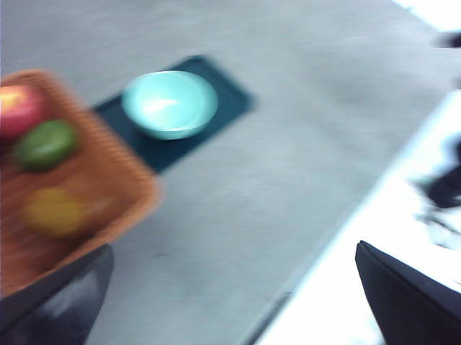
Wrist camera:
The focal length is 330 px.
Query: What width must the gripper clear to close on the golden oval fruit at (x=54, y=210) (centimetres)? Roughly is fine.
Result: roughly 7 cm
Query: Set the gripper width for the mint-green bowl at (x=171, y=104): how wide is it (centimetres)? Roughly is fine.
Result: Maybe 16 cm.
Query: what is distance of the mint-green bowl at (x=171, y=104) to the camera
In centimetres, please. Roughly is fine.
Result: 56 cm.
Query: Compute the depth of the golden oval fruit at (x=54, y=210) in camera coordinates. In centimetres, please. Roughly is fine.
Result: I'd say 39 cm.
